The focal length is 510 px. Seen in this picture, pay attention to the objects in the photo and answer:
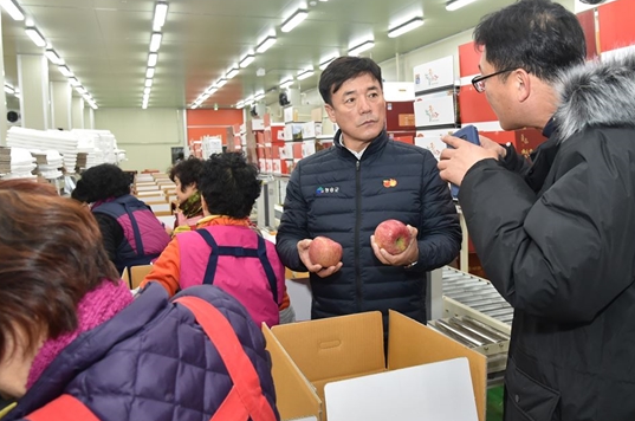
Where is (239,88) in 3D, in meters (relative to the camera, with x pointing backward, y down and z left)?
(-21.68, -5.23, 3.30)

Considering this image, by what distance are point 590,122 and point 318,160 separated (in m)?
1.34

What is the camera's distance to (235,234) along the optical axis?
221cm

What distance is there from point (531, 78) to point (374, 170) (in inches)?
38.0

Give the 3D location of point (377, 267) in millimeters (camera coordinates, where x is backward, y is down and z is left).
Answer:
(-2052, 231, -246)

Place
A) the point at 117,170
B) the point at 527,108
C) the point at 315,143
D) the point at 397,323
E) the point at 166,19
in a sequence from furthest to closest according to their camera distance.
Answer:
the point at 166,19 > the point at 315,143 > the point at 117,170 > the point at 397,323 > the point at 527,108

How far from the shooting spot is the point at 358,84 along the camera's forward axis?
2.12m

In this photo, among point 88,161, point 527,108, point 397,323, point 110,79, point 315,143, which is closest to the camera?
point 527,108

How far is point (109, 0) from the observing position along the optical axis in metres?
9.68

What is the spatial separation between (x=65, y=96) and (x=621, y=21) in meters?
19.1

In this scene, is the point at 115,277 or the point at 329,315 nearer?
the point at 115,277

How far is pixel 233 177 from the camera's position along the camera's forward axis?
2.34 meters

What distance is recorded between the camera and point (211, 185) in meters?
2.31

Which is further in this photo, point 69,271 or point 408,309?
point 408,309

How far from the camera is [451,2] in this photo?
10.4 meters

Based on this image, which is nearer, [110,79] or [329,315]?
[329,315]

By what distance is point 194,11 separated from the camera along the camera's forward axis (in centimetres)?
1054

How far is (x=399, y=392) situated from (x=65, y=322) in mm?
861

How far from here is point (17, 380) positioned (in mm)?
810

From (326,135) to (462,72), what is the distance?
4.47m

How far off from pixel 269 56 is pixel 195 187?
11.8m

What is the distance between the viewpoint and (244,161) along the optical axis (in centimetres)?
248

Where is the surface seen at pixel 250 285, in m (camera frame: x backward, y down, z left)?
(-2.19, 0.32, 0.28)
